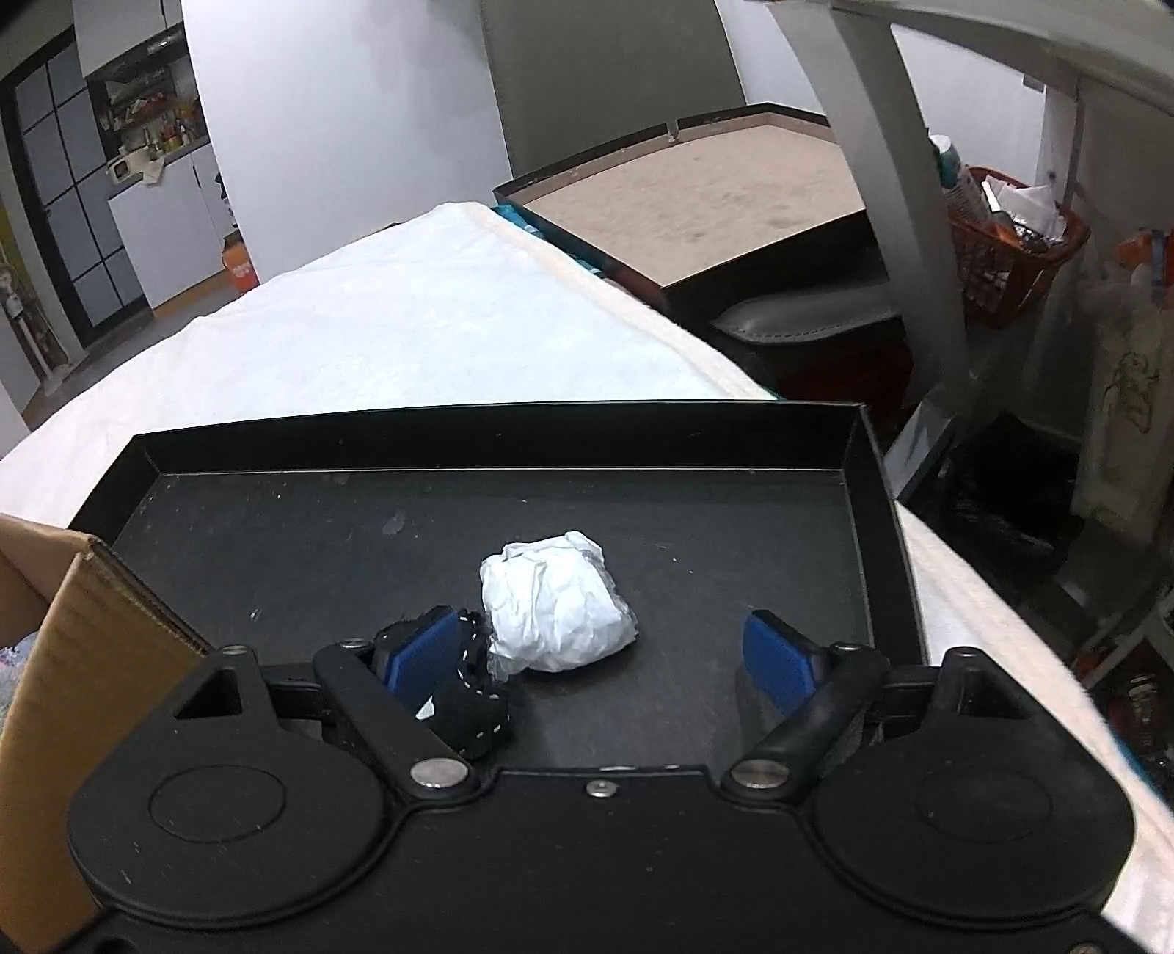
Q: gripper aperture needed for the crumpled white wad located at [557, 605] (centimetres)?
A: 3.8 cm
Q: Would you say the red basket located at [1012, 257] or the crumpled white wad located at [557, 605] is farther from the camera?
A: the red basket
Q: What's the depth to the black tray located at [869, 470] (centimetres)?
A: 17.2 cm
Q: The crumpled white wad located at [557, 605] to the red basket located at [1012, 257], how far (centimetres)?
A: 36.9 cm
